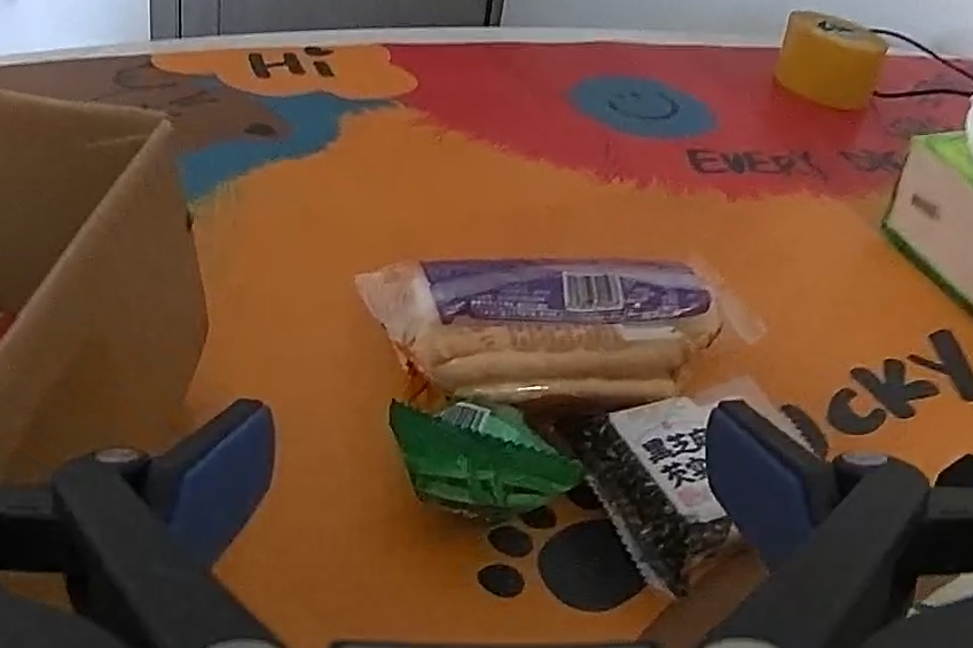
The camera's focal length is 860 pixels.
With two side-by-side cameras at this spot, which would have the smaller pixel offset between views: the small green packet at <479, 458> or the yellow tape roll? the yellow tape roll
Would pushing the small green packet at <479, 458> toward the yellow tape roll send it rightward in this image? yes
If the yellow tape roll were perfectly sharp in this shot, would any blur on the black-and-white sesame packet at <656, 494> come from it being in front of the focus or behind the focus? in front of the focus
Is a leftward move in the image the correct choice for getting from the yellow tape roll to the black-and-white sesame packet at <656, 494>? yes
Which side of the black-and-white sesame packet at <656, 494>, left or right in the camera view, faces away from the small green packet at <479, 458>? right
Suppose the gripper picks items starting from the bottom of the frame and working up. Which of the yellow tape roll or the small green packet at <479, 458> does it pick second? the yellow tape roll
